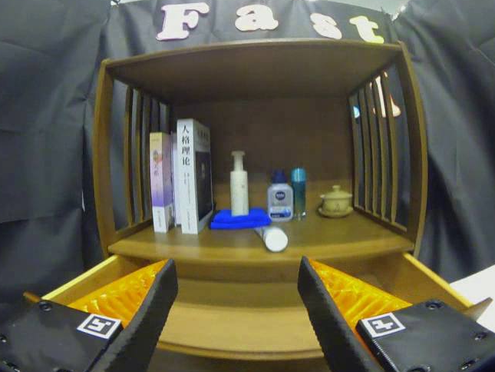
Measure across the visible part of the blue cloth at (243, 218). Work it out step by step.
Real span: about 12.9 cm
Opposite edges: (211, 220), (269, 217)
Span in pixels = sqrt((269 - 211)^2 + (220 - 217)^2) = 58 px
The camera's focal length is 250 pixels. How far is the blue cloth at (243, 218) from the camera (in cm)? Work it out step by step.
Depth = focal length * real span / span in pixels = 250 * 12.9 / 58 = 55.6 cm
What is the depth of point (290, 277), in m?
0.457
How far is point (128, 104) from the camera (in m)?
0.492
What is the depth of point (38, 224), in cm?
66.3
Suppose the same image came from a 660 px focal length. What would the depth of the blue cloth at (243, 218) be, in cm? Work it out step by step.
Depth = focal length * real span / span in pixels = 660 * 12.9 / 58 = 146.8 cm
